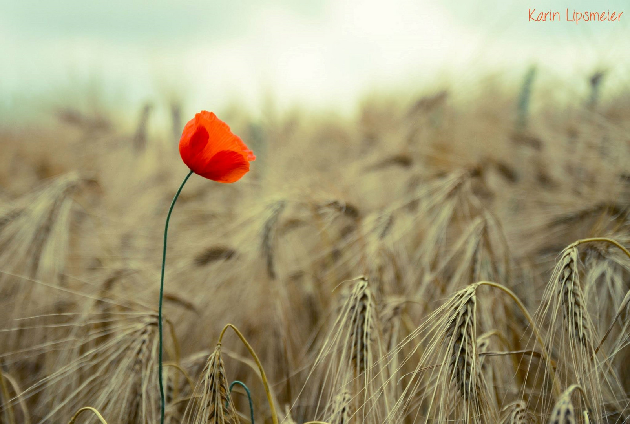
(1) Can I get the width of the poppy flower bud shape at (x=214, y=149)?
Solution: 5.2 cm
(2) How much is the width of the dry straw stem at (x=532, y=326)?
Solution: 0.3 cm
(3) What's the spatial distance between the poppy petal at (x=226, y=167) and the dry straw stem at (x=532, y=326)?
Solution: 24.9 cm
